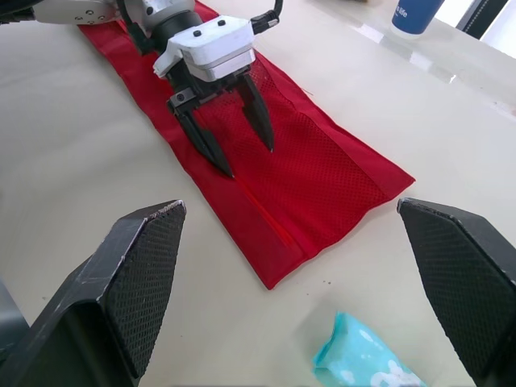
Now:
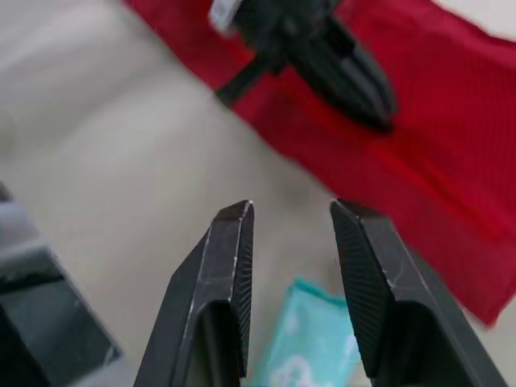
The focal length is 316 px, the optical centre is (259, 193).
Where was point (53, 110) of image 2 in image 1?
[48, 194]
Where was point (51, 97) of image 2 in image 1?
[47, 182]
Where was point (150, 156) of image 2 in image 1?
hidden
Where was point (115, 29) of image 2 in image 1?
[113, 136]
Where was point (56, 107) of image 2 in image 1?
[50, 191]
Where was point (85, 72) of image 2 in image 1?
[82, 166]
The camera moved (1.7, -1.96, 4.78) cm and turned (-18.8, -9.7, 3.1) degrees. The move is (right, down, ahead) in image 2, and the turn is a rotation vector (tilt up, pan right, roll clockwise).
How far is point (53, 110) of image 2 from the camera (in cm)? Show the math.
Match in image 1: (48, 194)
Lens distortion: small
With the camera's turn undone = (48, 194) rotated by (18.8, 9.7, -3.1) degrees = (108, 101)
Shift in x = 108 - 53 = 55 px
Pixels from centre = 108 - 259 = -151 px
Depth = (focal length * move right - pixels from centre * move ahead) / shift = (316 * 1.7 - (-151) * 4.78) / 55 = (537.2 - (-721.78)) / 55 = 1258.98 / 55 = 22.9 cm
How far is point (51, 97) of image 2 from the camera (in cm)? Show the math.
Match in image 1: (47, 182)
Lens distortion: small
With the camera's turn undone = (47, 182) rotated by (18.8, 9.7, -3.1) degrees = (105, 89)
Shift in x = 105 - 51 = 54 px
Pixels from centre = 105 - 259 = -154 px
Depth = (focal length * move right - pixels from centre * move ahead) / shift = (316 * 1.7 - (-154) * 4.78) / 54 = (537.2 - (-736.12)) / 54 = 1273.32 / 54 = 23.6 cm
